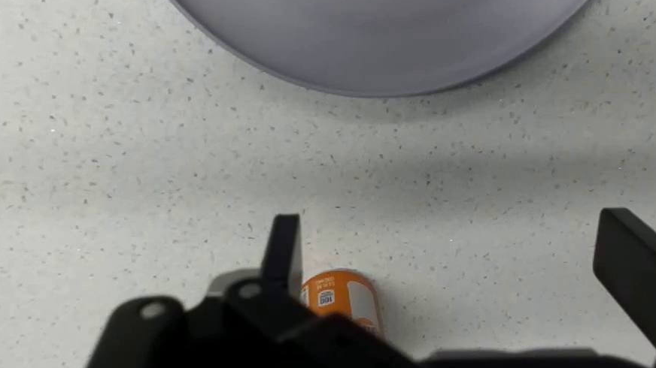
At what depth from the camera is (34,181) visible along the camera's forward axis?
32.5 centimetres

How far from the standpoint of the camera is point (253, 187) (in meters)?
0.337

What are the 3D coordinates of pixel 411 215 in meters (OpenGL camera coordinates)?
(0.054, -0.021, -0.354)

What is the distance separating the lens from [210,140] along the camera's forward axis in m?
0.320

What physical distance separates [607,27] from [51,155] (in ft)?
1.057

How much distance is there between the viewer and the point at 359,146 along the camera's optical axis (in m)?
0.328

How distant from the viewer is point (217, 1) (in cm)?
27.3

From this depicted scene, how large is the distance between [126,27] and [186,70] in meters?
0.036

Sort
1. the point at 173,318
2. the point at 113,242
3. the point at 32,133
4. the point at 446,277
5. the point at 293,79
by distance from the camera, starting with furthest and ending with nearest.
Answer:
the point at 446,277
the point at 113,242
the point at 32,133
the point at 293,79
the point at 173,318

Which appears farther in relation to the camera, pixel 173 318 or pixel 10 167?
pixel 10 167

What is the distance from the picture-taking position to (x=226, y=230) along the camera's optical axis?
0.351 m

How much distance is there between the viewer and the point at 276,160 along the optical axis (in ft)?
1.078

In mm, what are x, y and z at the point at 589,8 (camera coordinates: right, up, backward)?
(143, 96, -294)

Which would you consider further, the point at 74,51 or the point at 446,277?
the point at 446,277

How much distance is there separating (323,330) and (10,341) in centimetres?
37.1

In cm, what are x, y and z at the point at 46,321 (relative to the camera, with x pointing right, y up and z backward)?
(-18.9, -9.3, -37.8)

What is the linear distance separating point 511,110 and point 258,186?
0.159 m

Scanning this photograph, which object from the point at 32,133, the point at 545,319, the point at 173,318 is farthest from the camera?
the point at 545,319

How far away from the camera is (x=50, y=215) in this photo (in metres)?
0.338

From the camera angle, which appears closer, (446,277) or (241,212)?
(241,212)

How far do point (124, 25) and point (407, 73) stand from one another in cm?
15.0

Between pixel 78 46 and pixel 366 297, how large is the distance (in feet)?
0.725

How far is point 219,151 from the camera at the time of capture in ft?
1.061
